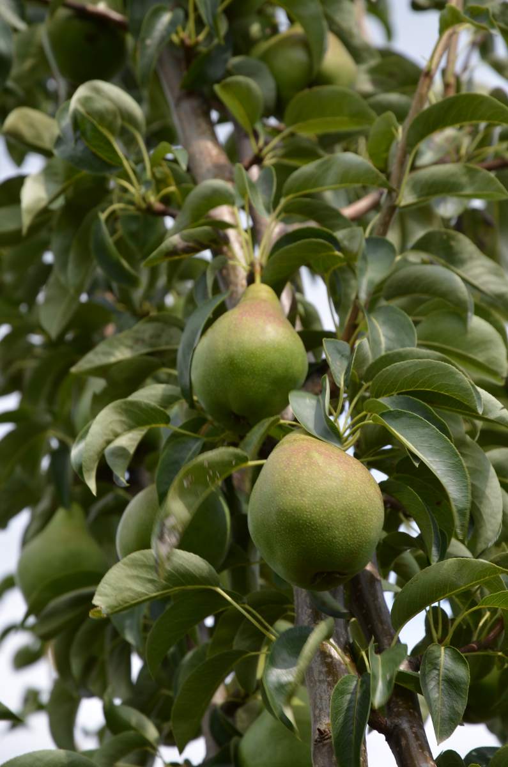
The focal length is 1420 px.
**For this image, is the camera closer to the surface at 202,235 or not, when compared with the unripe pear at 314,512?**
No.

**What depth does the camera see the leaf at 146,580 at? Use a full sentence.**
The range from the camera to the leaf at 146,580 is 71.5 cm.

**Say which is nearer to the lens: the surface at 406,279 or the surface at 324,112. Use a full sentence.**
Of the surface at 406,279 and the surface at 324,112, the lower depth value goes to the surface at 406,279.

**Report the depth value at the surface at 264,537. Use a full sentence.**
The scene depth at the surface at 264,537 is 67.1 cm.

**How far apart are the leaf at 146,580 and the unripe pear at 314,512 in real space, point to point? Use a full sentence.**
distance from the leaf at 146,580 to the unripe pear at 314,512 is roughly 10.8 cm

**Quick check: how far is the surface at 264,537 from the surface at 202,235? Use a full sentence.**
The vector from the surface at 264,537 to the surface at 202,235 has a length of 25.6 cm.

